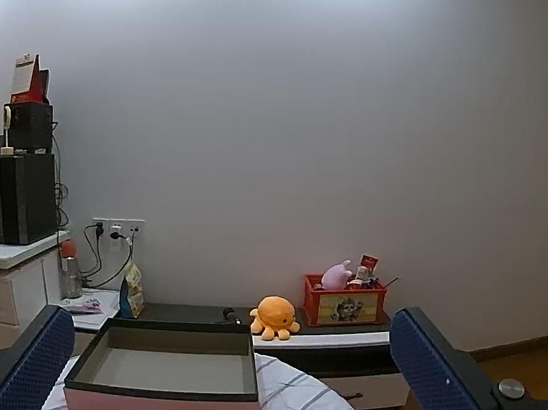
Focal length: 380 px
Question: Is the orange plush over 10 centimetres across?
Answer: yes

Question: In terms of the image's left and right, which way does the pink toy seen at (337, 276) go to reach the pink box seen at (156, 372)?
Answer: left

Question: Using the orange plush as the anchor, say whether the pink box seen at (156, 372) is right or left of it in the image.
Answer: left

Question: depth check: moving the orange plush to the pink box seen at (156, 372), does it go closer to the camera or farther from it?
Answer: closer

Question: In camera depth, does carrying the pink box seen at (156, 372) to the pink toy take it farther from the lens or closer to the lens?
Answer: farther

